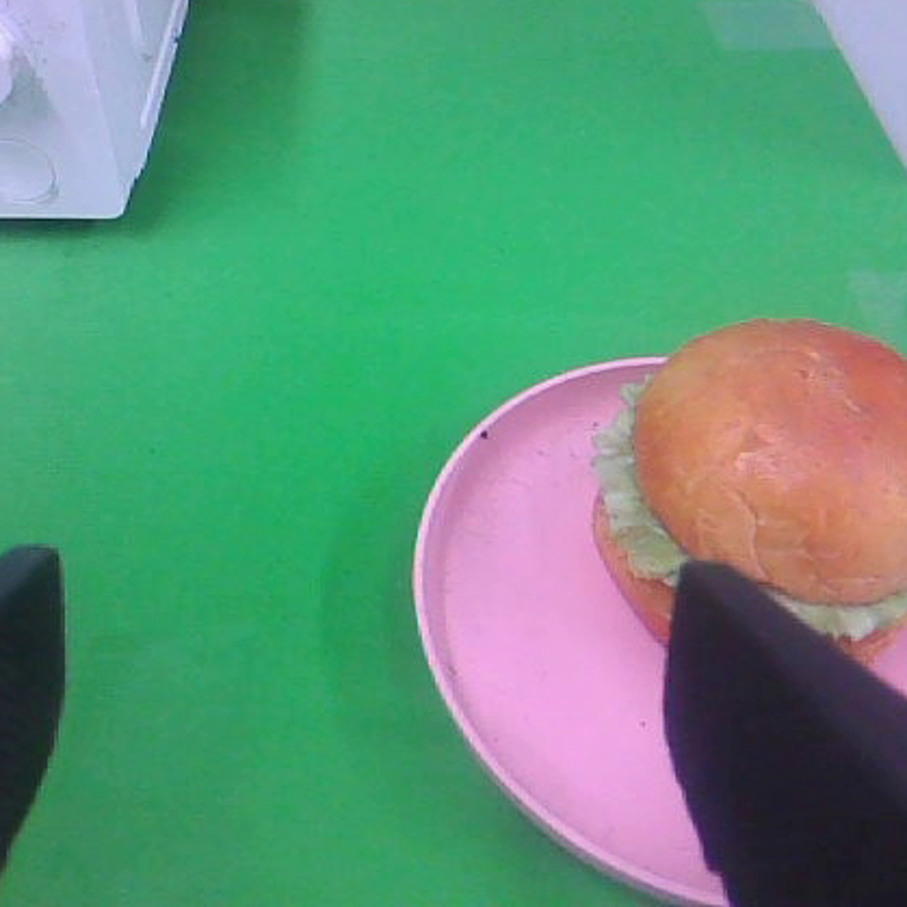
Operator: Is 0.37 m more than the distance from the fingertips to the round pink plate located at (520, 613)? (yes/no)
Robot: yes
